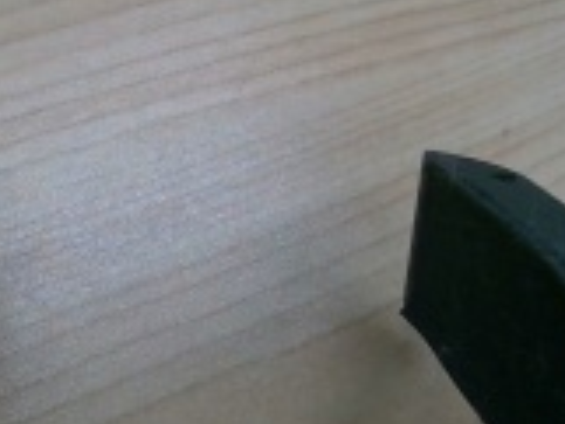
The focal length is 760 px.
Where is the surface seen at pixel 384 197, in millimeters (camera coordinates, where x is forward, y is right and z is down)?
(127, 15, -2)

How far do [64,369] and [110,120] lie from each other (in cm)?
4.1

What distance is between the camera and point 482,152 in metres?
0.137

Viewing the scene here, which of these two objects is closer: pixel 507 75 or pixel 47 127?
pixel 47 127

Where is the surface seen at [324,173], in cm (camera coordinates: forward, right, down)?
(12.7, 0.6, -0.6)

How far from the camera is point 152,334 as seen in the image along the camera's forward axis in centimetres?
10.6

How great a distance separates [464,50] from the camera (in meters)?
0.147

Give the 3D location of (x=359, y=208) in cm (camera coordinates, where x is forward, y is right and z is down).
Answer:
(12.5, 1.1, -0.1)

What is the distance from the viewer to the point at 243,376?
0.107 m

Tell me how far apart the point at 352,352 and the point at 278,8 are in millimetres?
65

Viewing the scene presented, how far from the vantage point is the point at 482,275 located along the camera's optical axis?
86mm

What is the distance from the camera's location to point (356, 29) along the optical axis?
0.144 metres

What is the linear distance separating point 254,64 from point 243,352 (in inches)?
2.04

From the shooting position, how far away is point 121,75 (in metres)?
0.126

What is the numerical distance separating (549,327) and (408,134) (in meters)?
0.063

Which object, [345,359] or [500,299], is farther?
[345,359]

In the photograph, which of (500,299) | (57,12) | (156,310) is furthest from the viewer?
(57,12)

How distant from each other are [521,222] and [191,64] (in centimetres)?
6.8

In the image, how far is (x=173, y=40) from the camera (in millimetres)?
132

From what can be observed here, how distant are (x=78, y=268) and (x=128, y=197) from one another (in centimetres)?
1.4

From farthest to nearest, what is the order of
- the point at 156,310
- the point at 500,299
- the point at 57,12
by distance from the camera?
the point at 57,12, the point at 156,310, the point at 500,299

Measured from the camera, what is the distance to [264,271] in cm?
11.6

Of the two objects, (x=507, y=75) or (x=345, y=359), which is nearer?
(x=345, y=359)
